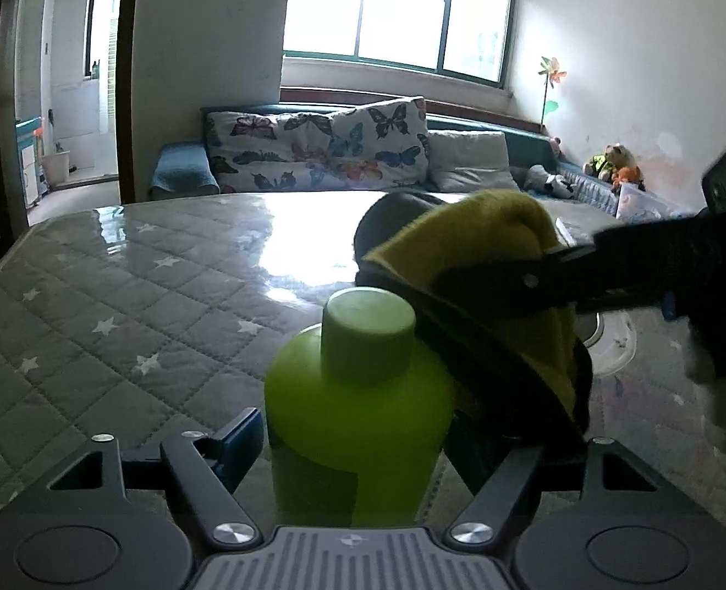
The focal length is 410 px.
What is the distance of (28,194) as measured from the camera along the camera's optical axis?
2183mm

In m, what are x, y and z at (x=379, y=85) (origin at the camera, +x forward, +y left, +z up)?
(2.534, -0.120, 1.432)

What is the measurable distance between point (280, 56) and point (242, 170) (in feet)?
2.23

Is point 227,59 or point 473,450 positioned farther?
point 227,59

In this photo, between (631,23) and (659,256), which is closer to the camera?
(659,256)

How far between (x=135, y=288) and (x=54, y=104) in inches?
161.75

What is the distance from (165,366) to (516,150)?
2520 millimetres

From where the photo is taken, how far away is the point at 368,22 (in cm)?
241.7

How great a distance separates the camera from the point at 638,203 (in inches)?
72.47

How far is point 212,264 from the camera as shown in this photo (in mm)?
390

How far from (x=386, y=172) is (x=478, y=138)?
60.9 centimetres

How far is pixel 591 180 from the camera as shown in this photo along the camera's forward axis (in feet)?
7.09

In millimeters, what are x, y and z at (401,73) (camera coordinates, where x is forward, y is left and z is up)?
(2548, -272, 1543)

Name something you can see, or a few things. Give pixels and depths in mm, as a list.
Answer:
- round green cap (368, 325): 103 mm

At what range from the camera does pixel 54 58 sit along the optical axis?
2.56 meters

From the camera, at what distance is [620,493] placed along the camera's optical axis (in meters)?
0.06

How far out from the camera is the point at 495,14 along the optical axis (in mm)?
2615

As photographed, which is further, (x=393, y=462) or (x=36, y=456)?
(x=36, y=456)
